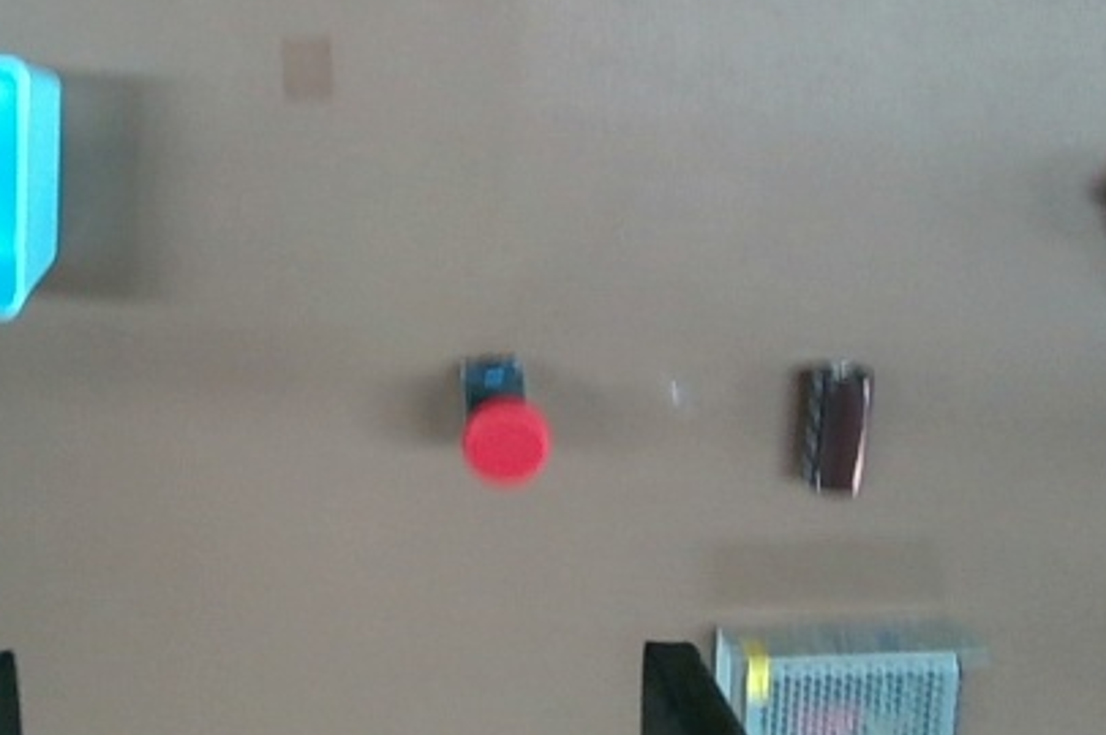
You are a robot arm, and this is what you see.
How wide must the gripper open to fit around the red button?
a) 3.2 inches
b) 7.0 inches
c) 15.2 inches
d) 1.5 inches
d
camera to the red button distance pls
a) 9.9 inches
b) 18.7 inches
b
